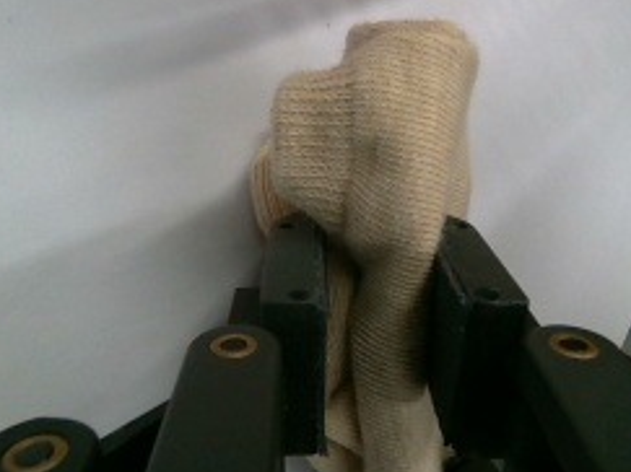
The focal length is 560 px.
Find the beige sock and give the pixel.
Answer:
[385,146]

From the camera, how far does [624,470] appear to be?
0.158 ft

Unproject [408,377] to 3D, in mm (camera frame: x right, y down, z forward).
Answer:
(15, 22, 89)

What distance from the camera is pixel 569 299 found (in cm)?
18.6

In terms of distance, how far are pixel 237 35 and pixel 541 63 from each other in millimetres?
142

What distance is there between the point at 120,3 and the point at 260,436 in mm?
91

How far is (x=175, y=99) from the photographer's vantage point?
0.366ft

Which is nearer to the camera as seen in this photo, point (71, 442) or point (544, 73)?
point (71, 442)

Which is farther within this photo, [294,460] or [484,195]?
[484,195]

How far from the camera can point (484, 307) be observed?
7.3cm

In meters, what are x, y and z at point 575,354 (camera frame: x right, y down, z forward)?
(0.031, 0.014, 0.068)

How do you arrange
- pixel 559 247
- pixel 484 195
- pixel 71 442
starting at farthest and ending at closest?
pixel 559 247 → pixel 484 195 → pixel 71 442

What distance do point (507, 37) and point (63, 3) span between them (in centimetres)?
16.0

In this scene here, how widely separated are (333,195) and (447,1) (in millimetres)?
132

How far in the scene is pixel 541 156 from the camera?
20.0 centimetres

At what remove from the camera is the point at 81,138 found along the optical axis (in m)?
0.097

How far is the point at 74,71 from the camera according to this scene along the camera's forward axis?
0.100m

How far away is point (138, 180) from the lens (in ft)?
0.335
